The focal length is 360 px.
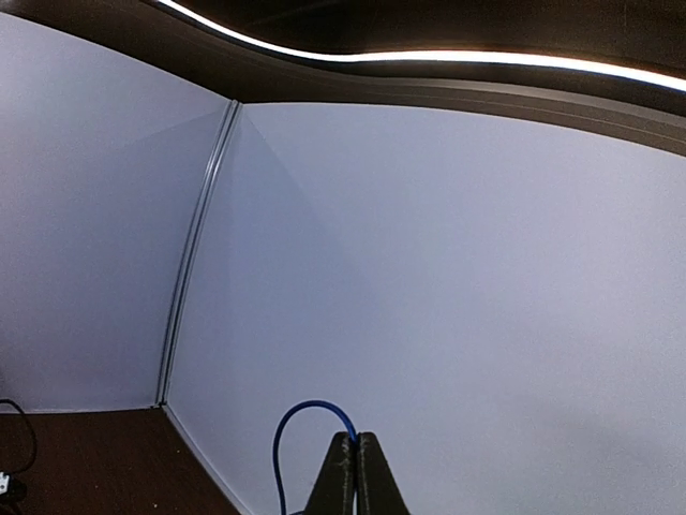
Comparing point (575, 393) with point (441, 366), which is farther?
point (441, 366)

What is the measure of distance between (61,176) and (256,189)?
480 millimetres

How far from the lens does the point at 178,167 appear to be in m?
0.87

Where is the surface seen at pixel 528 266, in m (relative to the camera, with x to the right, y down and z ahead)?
(0.234, 0.015, 0.433)

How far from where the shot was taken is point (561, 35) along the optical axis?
1689 millimetres

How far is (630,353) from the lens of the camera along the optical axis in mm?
333

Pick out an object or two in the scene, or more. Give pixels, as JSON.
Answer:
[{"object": "single thin blue cable", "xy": [302, 406]}]

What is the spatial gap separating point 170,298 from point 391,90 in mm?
2609

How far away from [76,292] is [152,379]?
38.1 centimetres

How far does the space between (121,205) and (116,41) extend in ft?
9.63

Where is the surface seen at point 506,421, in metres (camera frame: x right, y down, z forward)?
(0.210, 0.220, 0.419)

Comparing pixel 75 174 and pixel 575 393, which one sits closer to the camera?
pixel 575 393

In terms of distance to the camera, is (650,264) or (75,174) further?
(75,174)

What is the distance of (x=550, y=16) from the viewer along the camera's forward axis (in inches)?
67.66

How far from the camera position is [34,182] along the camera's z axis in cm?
59.6

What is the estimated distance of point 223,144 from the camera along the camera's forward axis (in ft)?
3.05

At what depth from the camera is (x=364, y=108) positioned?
0.64m

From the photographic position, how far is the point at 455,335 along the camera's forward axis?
1.594 feet
